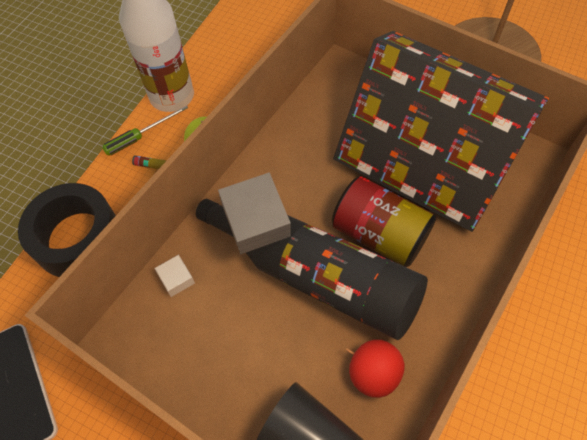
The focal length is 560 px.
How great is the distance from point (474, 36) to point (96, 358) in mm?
625

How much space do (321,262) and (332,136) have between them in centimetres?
25.5

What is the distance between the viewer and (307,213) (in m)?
0.74

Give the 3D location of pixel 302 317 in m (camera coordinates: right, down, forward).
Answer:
(0.011, 0.119, 0.675)

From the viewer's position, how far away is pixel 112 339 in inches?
26.28

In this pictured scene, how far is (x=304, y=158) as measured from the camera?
0.79 metres

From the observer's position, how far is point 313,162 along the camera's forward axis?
78.3cm

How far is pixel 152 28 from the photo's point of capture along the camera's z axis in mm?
701

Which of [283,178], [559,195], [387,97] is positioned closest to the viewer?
[559,195]

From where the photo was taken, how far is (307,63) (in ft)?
2.75

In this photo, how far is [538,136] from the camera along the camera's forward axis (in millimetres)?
794

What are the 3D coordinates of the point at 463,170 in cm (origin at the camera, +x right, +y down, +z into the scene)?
(20.3, -5.9, 66.4)

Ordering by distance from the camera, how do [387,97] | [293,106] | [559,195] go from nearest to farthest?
[559,195] → [387,97] → [293,106]

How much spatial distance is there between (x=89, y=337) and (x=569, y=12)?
885mm

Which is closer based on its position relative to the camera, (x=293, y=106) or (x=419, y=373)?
(x=419, y=373)

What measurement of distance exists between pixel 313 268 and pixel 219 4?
0.55 m

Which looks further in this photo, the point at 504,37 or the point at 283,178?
the point at 504,37

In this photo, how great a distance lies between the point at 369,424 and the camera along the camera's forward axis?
61.4 cm

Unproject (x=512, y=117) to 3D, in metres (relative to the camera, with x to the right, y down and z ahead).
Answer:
(0.240, -0.112, 0.610)

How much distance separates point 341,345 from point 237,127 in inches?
12.40

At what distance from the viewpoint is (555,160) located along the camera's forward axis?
2.537 feet

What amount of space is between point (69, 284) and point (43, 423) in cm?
16.6
